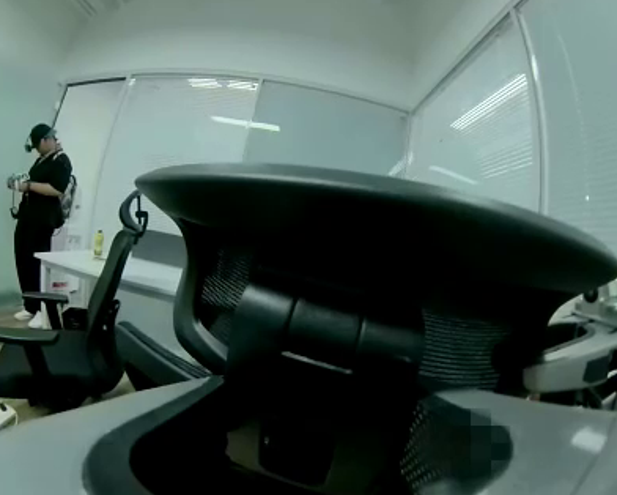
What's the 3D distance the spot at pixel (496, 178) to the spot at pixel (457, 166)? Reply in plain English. The 3D distance between the spot at pixel (496, 178) and the spot at pixel (457, 166) comes to 12.9 in.
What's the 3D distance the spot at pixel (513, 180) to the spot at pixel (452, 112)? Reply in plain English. The 3D distance between the spot at pixel (513, 180) and the spot at pixel (452, 112) comes to 28.9 in.
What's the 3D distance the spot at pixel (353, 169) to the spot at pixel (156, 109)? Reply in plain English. The 3D distance between the spot at pixel (353, 169) and the spot at pixel (156, 109) comes to 67.4 in.
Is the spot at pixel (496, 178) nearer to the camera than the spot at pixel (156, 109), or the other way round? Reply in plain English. Comparing how far the spot at pixel (156, 109) and the spot at pixel (496, 178) are from the camera, the nearer is the spot at pixel (496, 178).
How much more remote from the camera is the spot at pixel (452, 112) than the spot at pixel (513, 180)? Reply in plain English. The spot at pixel (452, 112) is farther from the camera than the spot at pixel (513, 180) by 18.7 in.
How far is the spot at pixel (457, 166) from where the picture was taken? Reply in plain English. The camera sees the spot at pixel (457, 166) at a depth of 45.5 in.
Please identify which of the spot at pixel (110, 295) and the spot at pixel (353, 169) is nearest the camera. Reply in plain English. For the spot at pixel (110, 295) versus the spot at pixel (353, 169), closer to the camera is the spot at pixel (110, 295).
